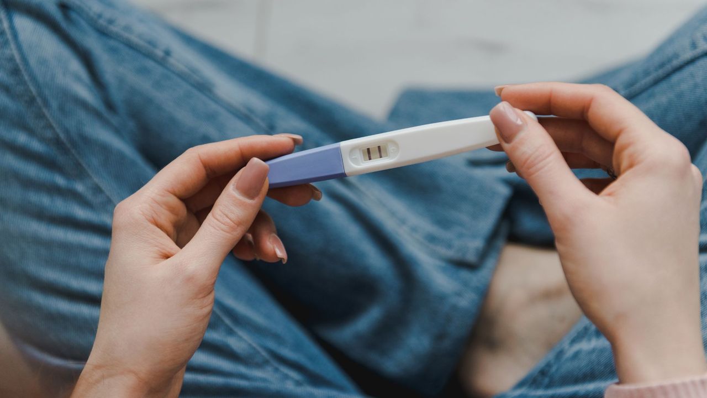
Measured in 3D, the distance from the white plastic pregnancy test stick at pixel (383, 151) to pixel (247, 208) is 2.6 inches.
Measured in 3D, the distance from pixel (645, 178) to pixel (311, 139) is 8.0 inches.
The depth of pixel (247, 208) is 11.4 inches.
Of the white plastic pregnancy test stick and pixel (649, 209), the lower depth value goes to pixel (649, 209).
For pixel (645, 178) versus pixel (311, 139), the deeper object is pixel (311, 139).
